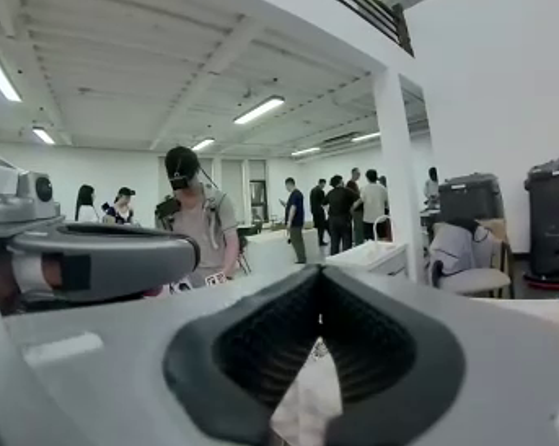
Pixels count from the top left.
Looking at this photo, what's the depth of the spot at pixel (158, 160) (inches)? It's 219.2 inches away.
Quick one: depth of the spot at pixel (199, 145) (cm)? It's roughly 498.1 centimetres from the lens.
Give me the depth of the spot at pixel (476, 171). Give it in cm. Close to 228.1 centimetres.
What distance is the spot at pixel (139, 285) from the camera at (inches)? Estimated at 5.4 inches.
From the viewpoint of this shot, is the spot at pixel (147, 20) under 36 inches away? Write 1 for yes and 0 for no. 0
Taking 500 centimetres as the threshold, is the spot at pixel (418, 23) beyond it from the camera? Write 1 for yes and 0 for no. 0
